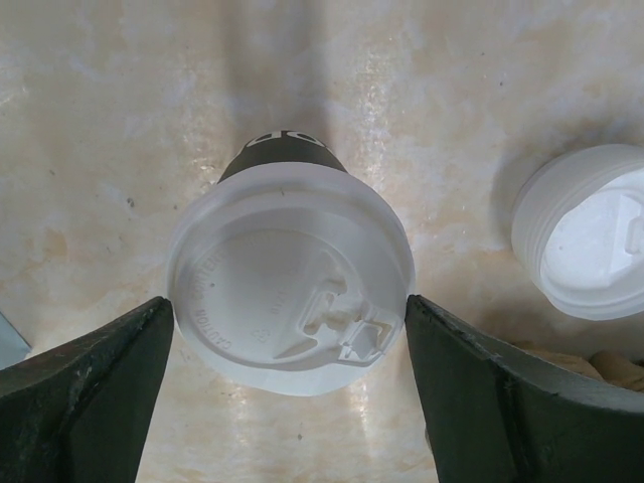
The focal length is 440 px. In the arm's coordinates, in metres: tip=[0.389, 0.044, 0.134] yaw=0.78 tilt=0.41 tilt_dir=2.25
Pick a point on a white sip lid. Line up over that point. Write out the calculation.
White sip lid: pixel (292, 271)
Where the gripper would land: (288, 304)
Gap right in the image ≈ 0.001 m
Gap up in the image ≈ 0.017 m
Image right, in the arm's axes = (cos(yaw), sin(yaw)) = (cos(0.78), sin(0.78)) = (0.711, 0.703)
Image up, in the arm's axes = (-sin(yaw), cos(yaw)) = (-0.703, 0.711)
Move = gap right × image right + gap up × image up = 0.001 × (0.711, 0.703) + 0.017 × (-0.703, 0.711) = (-0.011, 0.013) m
Goal = tip + move = (0.389, 0.044) + (-0.011, 0.013) = (0.378, 0.057) m
Length of the move = √((-0.011)² + 0.013²) = 0.017 m
Lined up before the move (within 0.02 m)? 0.017 < 0.02, so yes
